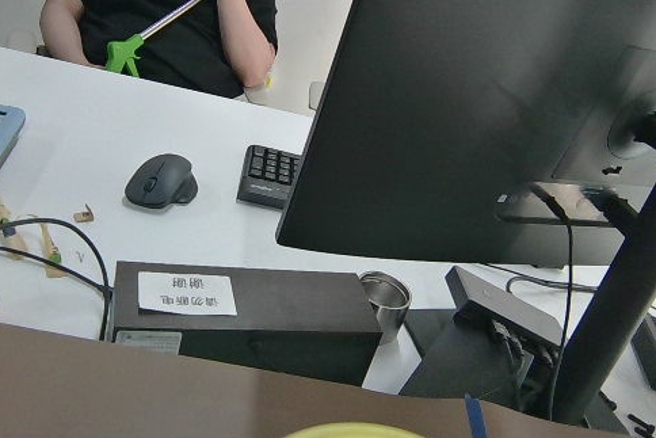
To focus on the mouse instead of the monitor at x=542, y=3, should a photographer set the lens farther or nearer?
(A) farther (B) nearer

A

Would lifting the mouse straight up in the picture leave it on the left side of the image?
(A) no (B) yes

B

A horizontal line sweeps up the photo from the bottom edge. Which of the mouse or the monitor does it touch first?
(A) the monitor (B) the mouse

B

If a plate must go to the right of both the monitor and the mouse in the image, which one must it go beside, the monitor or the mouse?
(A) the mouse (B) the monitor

B

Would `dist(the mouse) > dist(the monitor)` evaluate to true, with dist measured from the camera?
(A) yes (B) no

A

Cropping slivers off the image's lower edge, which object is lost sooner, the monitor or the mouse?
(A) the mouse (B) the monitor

A

